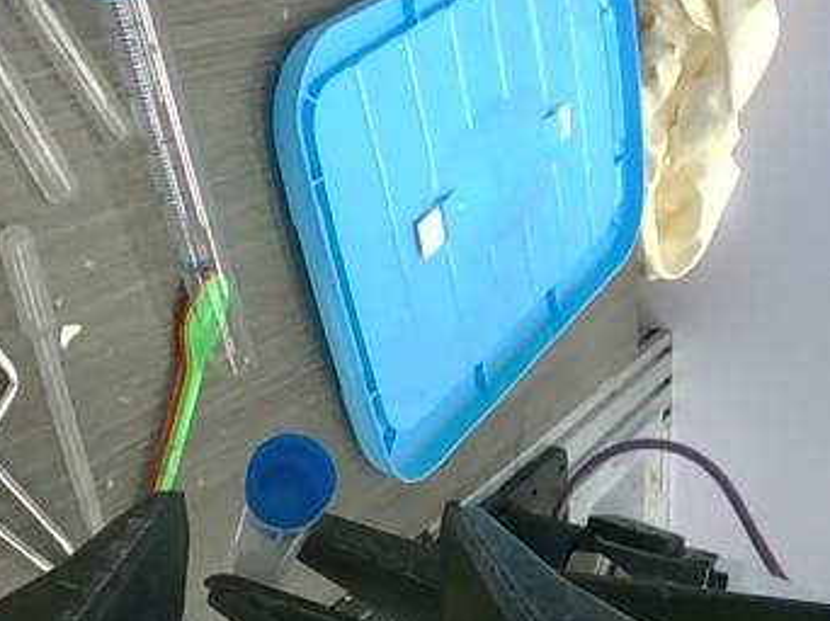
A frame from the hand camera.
Suppose a caption reads 'the blue cap at <292, 479> appears on the right side of the pipette at <18, 243>'. Is the caption correct? Yes.
Suppose both were swapped for identical balls at the same spots. Which ball would appear larger, the blue cap at <292, 479> or the pipette at <18, 243>? The blue cap.
If the picture were reflected across its vertical centre line, is the blue cap at <292, 479> then to the left or right of the pipette at <18, 243>? Left.
